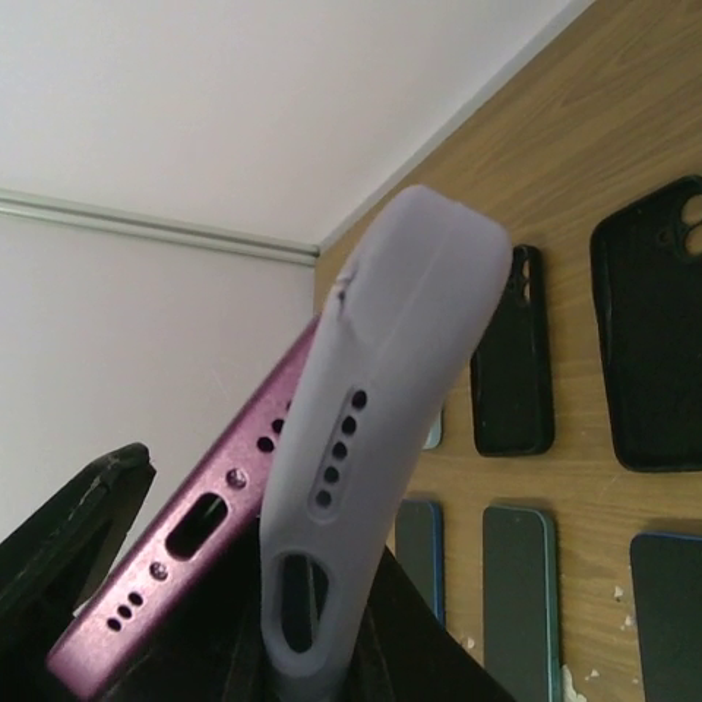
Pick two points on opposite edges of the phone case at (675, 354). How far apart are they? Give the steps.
True size ≈ 15.4 cm
Opposite edges: (649, 195), (695, 470)
Apparent size = √((695 - 649)² + (470 - 195)²) = 279 px
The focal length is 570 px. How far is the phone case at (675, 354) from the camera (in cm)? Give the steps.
Distance from the camera = focal length × true size / apparent size = 570 × 15.4 / 279 = 31.5 cm
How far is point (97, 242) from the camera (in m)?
0.825
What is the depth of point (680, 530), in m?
0.290
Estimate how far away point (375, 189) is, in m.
0.725
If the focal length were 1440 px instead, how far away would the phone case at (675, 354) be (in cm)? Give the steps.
Distance from the camera = focal length × true size / apparent size = 1440 × 15.4 / 279 = 79.5 cm
